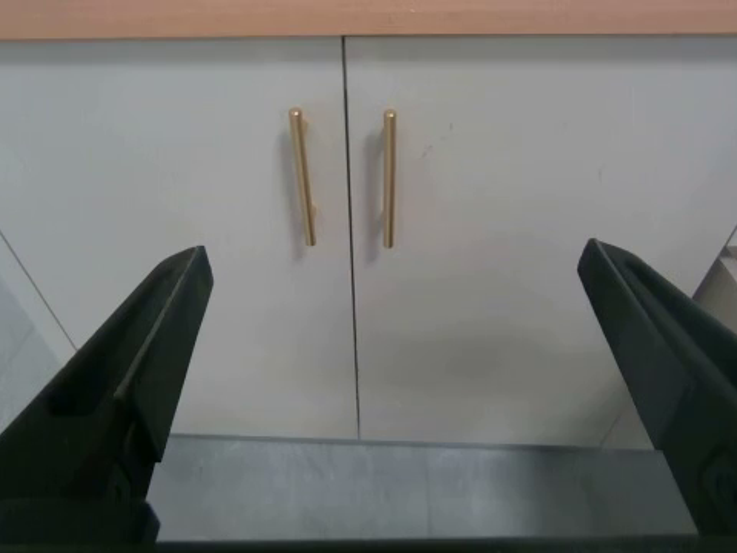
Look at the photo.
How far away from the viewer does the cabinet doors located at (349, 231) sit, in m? Somewhere near 0.480 m.
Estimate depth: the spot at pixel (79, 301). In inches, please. I'd estimate 22.2 in.
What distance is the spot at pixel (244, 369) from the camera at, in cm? 63.8 cm or so.
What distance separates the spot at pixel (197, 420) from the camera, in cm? The spot at pixel (197, 420) sits about 73.0 cm away.
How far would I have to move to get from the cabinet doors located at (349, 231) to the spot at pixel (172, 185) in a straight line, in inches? About 6.5 in.
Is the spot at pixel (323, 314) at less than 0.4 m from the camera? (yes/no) No
